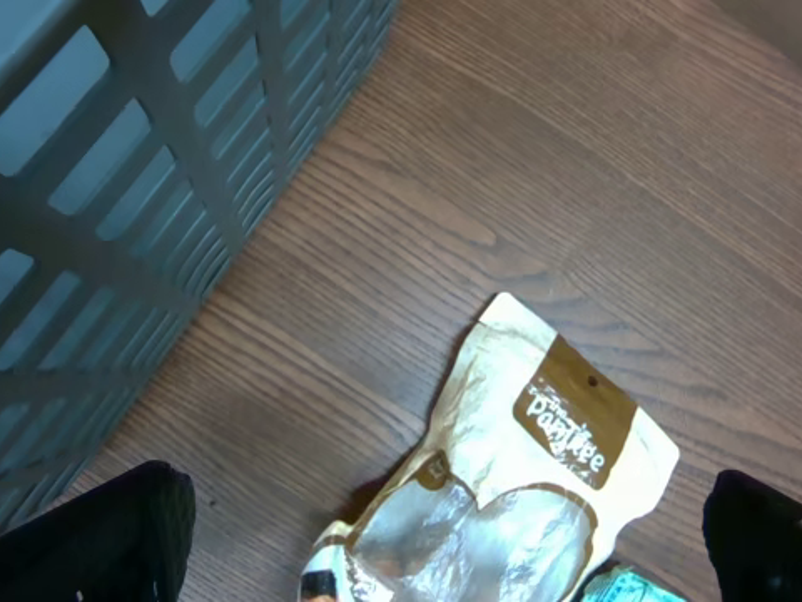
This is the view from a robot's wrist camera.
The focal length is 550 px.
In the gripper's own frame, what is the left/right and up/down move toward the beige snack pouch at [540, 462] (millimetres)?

53 millimetres to the right, then 136 millimetres down

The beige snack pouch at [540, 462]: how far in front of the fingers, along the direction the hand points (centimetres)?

15.6 centimetres

